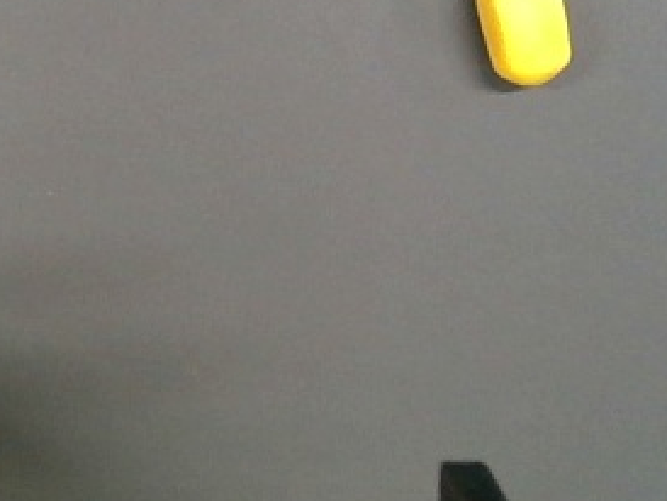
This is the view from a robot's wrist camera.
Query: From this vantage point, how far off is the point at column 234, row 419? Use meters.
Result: 0.650 meters
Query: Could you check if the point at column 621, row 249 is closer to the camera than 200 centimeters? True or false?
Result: true
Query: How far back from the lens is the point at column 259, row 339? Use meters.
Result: 0.633 meters
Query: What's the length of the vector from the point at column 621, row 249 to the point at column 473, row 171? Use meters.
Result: 0.112 meters
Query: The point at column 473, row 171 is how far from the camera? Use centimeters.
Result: 61.0 centimeters
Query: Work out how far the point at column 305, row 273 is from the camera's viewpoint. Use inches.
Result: 24.4 inches
